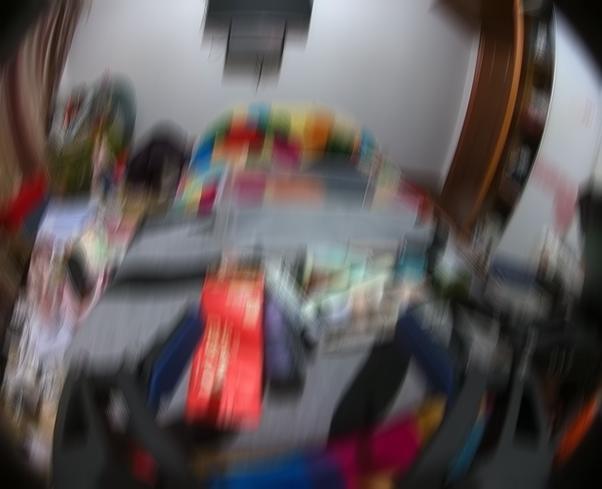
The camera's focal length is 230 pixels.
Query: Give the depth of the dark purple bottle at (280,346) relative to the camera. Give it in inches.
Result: Approx. 6 inches.
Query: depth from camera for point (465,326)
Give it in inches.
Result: Approx. 8 inches.
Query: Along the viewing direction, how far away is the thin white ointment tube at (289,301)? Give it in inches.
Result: Approx. 8 inches.
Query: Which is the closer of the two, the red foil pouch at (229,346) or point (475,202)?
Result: The red foil pouch at (229,346).
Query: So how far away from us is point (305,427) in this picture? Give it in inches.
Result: Approx. 5 inches.
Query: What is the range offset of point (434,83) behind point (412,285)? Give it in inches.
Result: Approx. 50 inches.
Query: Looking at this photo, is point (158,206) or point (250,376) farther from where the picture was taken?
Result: Point (158,206).
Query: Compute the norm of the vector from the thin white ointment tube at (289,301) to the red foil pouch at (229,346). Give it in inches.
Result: Approx. 3 inches.
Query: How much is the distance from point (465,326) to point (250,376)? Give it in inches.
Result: Approx. 9 inches.
